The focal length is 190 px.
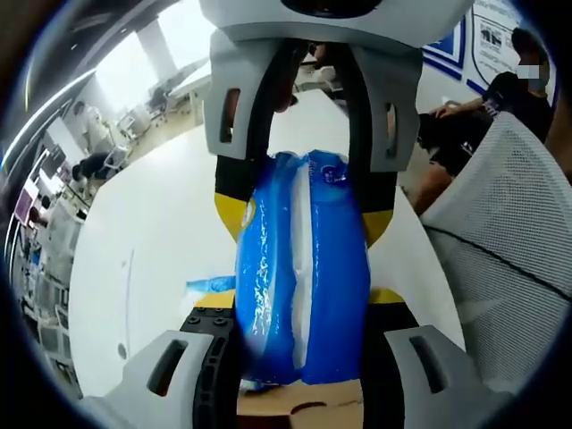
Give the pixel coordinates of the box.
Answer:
[299,409]

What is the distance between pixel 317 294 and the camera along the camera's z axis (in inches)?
2.74

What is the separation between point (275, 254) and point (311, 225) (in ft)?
0.068

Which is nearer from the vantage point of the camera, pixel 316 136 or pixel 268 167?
pixel 268 167

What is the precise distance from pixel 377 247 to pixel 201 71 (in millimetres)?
2854

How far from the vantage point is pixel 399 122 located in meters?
0.069

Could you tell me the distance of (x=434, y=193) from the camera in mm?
515

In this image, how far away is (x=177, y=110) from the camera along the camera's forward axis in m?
3.153

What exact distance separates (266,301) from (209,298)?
39 mm

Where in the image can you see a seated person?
(500, 98)

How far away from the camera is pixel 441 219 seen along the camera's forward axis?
0.212 m

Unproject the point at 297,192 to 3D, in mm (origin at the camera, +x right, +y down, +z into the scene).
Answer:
(1, -8, 97)

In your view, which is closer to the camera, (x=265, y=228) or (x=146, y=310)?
(x=265, y=228)

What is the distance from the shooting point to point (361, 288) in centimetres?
7.4

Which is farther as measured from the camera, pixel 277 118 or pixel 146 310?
pixel 277 118

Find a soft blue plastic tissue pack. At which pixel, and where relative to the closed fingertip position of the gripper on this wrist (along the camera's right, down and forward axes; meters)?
(304, 277), offset (0.007, -0.022, -0.050)

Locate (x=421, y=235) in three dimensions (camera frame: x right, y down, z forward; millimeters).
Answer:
(183, 40, 228)

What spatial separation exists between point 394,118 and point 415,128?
12 millimetres

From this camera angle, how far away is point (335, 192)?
0.096m

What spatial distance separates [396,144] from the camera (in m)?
0.075

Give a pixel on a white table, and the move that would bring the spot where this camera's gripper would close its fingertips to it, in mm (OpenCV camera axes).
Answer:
(161,232), offset (-272, 1, 196)
